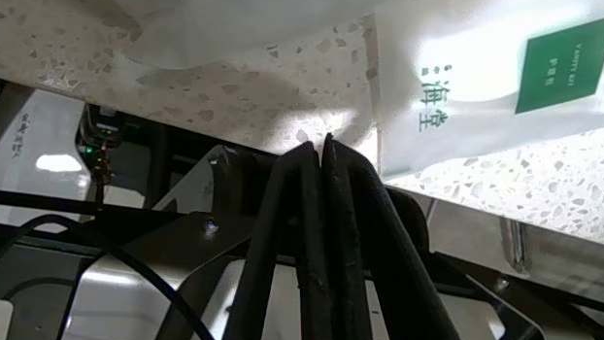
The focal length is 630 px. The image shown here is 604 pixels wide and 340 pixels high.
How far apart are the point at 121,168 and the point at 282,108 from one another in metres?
0.768

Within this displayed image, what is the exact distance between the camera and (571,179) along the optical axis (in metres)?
0.246

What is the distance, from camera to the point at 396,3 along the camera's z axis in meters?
0.183

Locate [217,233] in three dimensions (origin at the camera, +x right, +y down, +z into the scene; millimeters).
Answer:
(-50, 38, 375)

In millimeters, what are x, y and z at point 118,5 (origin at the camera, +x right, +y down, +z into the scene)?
(-46, -41, 161)

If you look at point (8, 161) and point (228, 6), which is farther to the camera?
point (8, 161)

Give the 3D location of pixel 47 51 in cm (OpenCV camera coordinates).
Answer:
(-7.1, -3.3, 17.7)

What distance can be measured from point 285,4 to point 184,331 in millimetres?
253

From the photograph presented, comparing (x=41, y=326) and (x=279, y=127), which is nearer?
(x=279, y=127)

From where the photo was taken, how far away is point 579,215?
260mm

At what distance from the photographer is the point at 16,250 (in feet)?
1.004

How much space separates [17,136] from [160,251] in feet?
1.937

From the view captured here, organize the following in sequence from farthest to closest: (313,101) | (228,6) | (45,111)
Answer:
(45,111), (313,101), (228,6)

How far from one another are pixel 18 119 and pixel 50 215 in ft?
1.838

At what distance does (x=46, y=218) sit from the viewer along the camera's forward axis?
0.318 meters

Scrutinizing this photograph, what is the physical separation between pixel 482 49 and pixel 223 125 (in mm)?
81

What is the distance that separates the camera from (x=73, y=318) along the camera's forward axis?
33.0 centimetres

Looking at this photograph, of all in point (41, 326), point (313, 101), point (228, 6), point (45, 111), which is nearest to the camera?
point (228, 6)

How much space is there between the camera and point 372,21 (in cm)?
19.1

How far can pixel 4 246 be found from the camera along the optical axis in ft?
0.984

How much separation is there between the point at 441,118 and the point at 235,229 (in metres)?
0.204

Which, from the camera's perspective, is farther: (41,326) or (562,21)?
(41,326)

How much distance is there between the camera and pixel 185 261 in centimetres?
34.2
